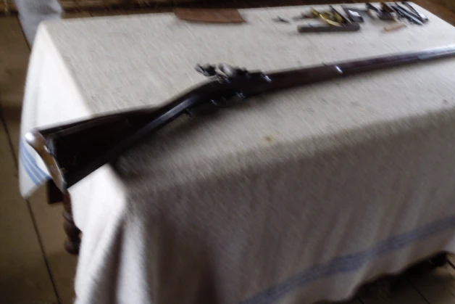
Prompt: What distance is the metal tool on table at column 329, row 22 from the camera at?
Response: Depth: 2.53m.

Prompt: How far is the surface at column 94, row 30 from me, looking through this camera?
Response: It's roughly 2.19m from the lens.

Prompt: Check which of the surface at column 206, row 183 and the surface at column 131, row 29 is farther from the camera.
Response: Farther: the surface at column 131, row 29

